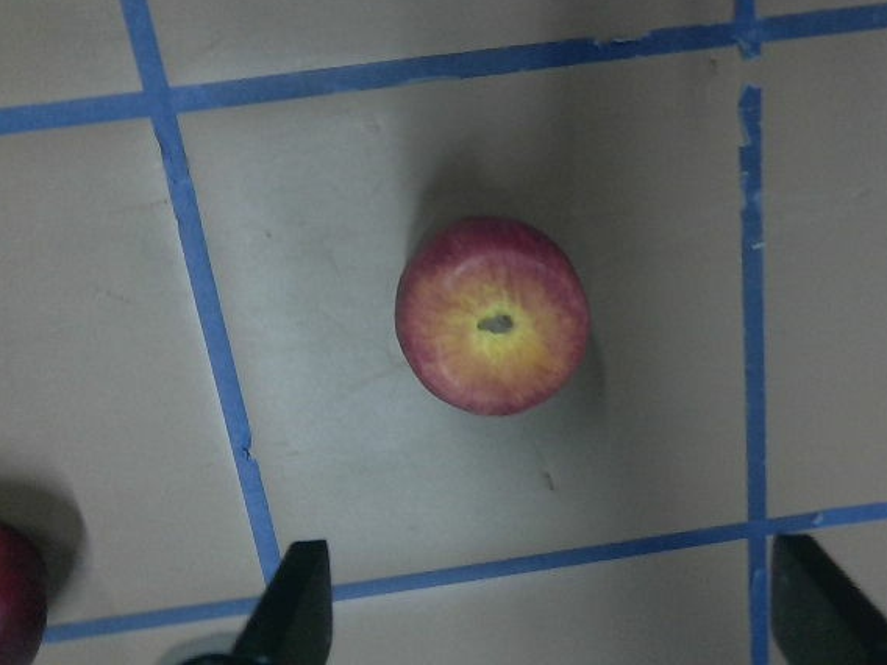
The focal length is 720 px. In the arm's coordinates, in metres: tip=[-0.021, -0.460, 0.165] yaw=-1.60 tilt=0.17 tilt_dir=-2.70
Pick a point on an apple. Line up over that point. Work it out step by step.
Apple: at (491, 298)
Going straight down, the gripper lands at: (503, 376)
Error right in the image ≈ -0.004 m
Error up in the image ≈ 0.029 m
Image right, in the arm's axes = (cos(yaw), sin(yaw)) = (cos(-1.60), sin(-1.60)) = (-0.029, -1.000)
Image up, in the arm's axes = (-sin(yaw), cos(yaw)) = (1.000, -0.029)
Move = error right * image right + error up * image up = -0.004 * (-0.029, -1.000) + 0.029 * (1.000, -0.029) = (0.029, 0.003) m
New position = tip + move = (-0.021, -0.460) + (0.029, 0.003) = (0.008, -0.457) m
Distance to move = sqrt(0.029^2 + 0.003^2) = 0.029 m
Lined up to begin with (within 0.02 m)? 0.029 >= 0.02, so no
